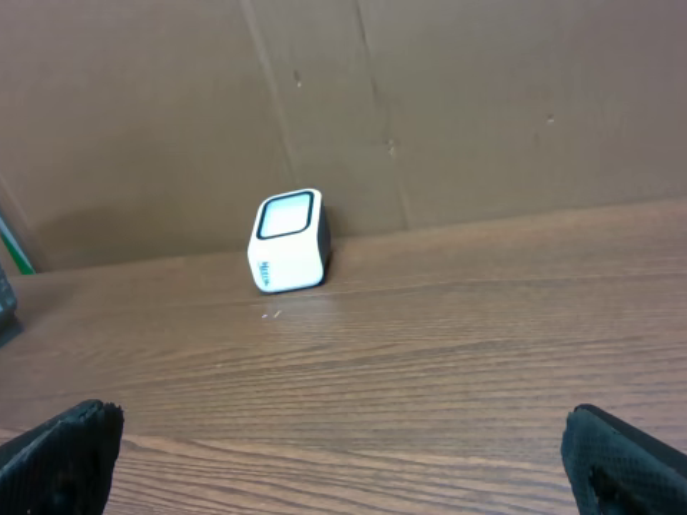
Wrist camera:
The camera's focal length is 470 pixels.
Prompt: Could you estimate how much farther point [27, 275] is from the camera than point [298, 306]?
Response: about 42.0 cm

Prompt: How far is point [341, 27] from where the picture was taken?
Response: about 55.1 cm

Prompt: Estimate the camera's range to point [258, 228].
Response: about 58.9 cm

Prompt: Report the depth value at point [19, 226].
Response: about 90.8 cm

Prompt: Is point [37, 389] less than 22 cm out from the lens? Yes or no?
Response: no

